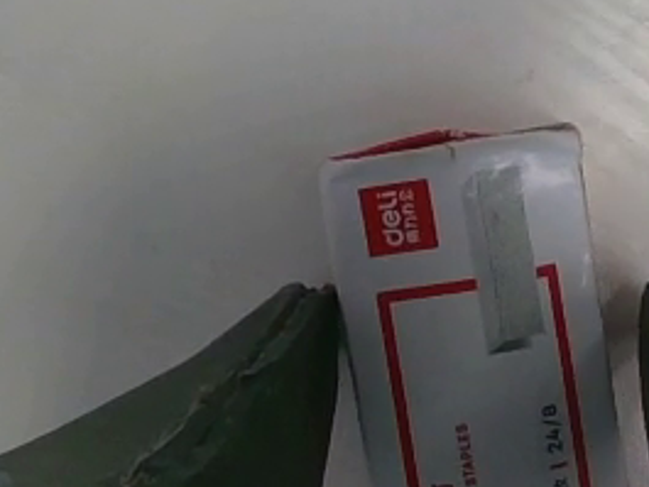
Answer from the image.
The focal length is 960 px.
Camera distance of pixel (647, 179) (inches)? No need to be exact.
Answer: 6 inches.
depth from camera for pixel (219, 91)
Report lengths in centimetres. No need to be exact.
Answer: 15 centimetres.
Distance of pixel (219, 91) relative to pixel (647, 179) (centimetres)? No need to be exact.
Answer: 7 centimetres.
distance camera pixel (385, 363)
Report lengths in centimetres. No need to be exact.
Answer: 13 centimetres.
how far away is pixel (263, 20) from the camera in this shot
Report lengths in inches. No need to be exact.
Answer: 6 inches.
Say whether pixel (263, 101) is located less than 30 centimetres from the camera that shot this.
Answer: Yes.
